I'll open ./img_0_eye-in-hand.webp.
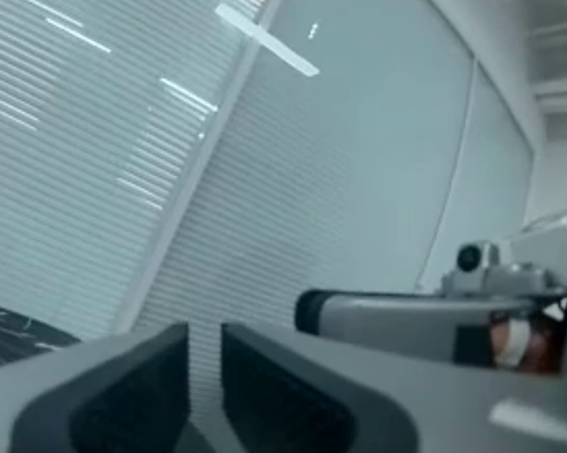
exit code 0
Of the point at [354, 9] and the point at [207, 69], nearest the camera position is the point at [207, 69].
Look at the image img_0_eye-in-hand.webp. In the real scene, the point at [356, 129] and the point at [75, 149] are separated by 94.3 centimetres, point to point.
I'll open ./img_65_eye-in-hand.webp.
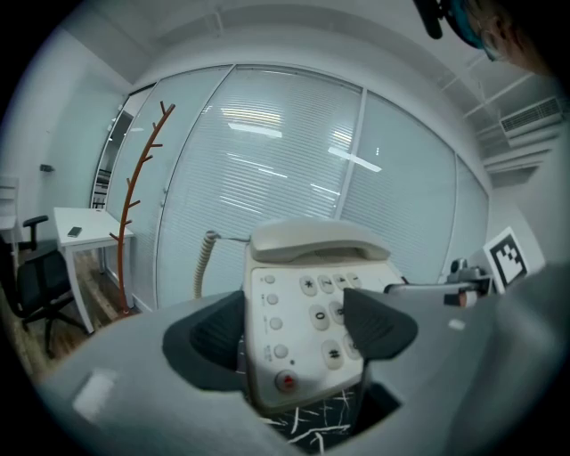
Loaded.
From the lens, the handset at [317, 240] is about 10.9 centimetres away.
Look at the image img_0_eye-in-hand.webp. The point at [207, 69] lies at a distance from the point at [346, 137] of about 55.2 centimetres.
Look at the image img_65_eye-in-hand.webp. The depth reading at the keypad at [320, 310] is 9.0 centimetres.
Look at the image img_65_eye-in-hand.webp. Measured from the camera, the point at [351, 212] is 77.8 centimetres away.
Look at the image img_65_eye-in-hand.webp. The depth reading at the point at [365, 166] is 76.1 centimetres.
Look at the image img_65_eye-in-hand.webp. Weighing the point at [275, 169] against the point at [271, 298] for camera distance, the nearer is the point at [271, 298].
